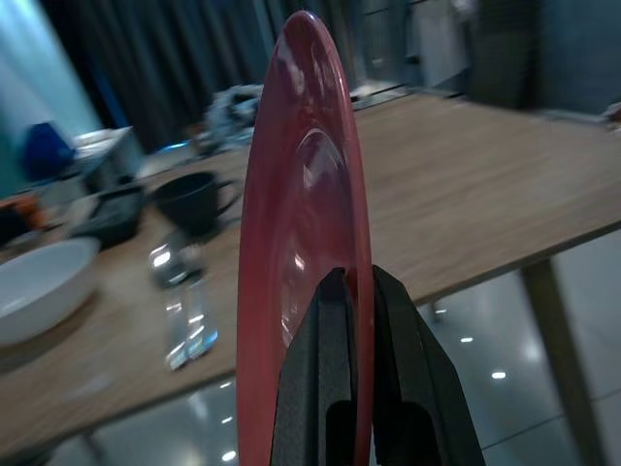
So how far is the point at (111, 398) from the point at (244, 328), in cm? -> 14.2
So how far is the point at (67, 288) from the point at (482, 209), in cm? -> 41.4
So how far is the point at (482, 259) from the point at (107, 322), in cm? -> 33.6
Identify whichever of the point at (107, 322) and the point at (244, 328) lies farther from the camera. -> point at (107, 322)
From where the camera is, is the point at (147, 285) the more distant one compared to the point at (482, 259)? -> yes
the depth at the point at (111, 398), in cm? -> 28.3
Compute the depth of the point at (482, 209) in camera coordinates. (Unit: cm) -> 37.9
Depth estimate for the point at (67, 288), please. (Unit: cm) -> 39.5
